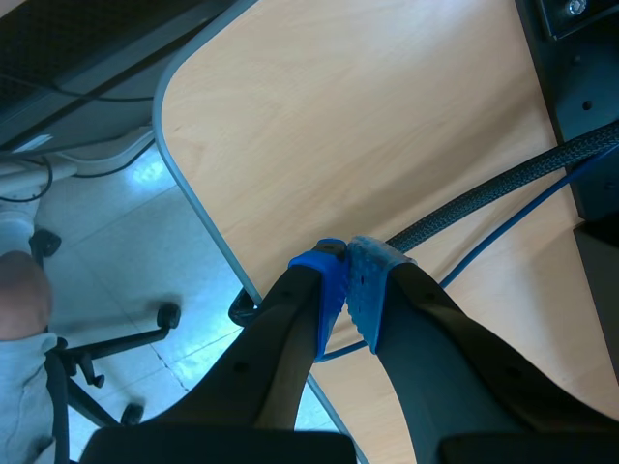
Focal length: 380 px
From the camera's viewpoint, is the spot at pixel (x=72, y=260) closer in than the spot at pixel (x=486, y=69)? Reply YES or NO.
NO.
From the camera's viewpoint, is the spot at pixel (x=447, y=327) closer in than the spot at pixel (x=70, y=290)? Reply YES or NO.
YES.
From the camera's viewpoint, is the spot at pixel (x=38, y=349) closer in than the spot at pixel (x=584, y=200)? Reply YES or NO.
NO.
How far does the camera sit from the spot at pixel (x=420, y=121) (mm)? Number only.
252
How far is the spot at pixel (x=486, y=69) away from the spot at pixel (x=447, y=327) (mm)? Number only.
226
